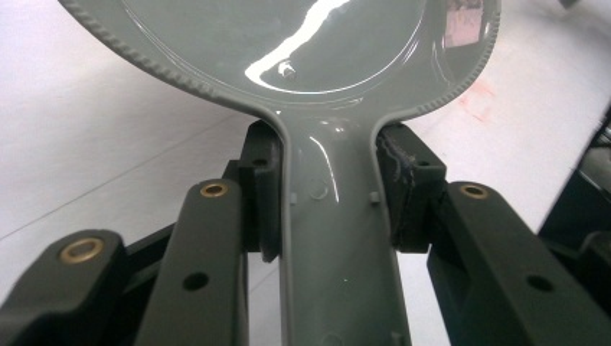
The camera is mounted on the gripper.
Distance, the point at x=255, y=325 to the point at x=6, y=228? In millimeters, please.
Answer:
I get 125 mm.
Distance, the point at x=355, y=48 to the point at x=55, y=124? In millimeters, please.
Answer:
I get 168 mm.
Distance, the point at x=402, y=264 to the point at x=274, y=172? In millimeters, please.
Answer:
I get 135 mm.
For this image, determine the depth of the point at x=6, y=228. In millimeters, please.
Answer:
145 mm, roughly.
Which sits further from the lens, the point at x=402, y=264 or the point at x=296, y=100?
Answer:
The more distant is the point at x=402, y=264.
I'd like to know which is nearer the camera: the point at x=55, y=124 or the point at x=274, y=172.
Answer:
The point at x=274, y=172 is the nearer one.
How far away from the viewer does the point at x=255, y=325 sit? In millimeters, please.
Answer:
Depth: 152 mm.
